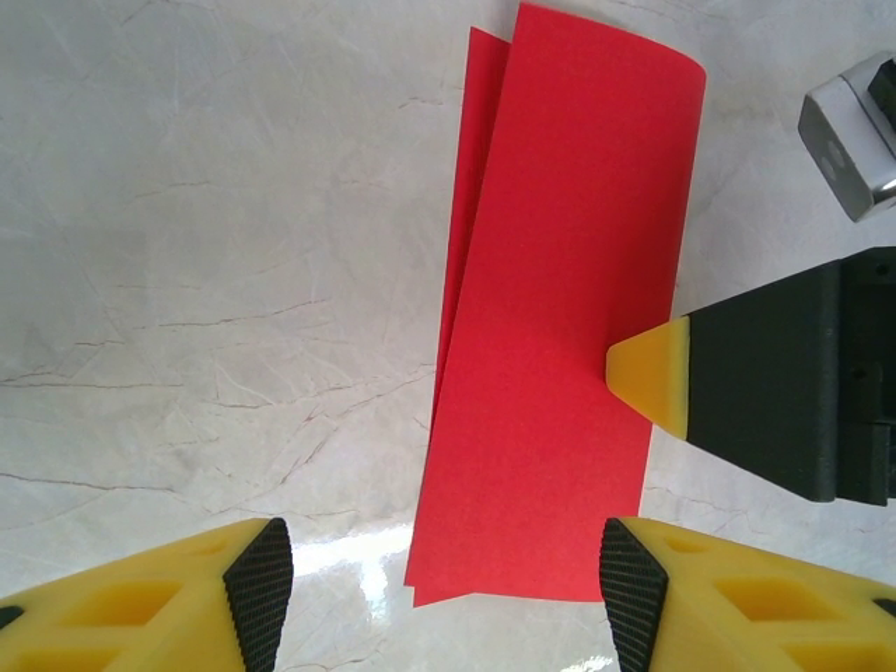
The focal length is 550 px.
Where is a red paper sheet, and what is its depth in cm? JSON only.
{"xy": [539, 455], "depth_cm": 19.5}
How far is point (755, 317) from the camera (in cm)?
14.4
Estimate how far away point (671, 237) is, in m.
0.222
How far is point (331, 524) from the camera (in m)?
0.164
